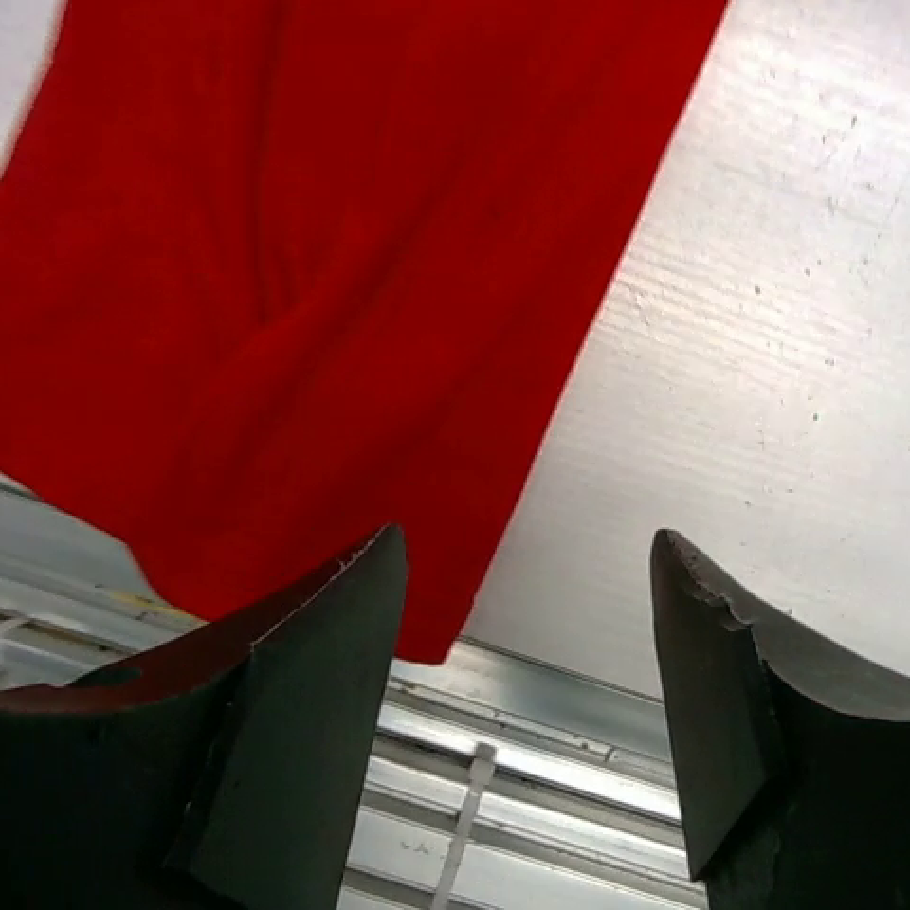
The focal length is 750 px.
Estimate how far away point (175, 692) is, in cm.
6.7
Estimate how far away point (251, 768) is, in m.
0.076
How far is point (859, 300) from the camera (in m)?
0.229
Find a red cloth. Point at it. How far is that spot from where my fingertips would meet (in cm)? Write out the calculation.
Where the fingertips would meet: at (526, 549), depth ~ 14.9 cm
Red cloth: at (281, 275), depth ~ 22.4 cm
Ahead = object depth - fingertip depth = 22.4 - 14.9 = 7.5 cm
Right of the fingertips ~ -7.7 cm
Down from the fingertips ~ -7.4 cm
Straight-line distance = sqrt(ahead**2 + right**2 + down**2) = sqrt(7.5**2 + (-7.7)**2 + (-7.4)**2) = 13.0 cm
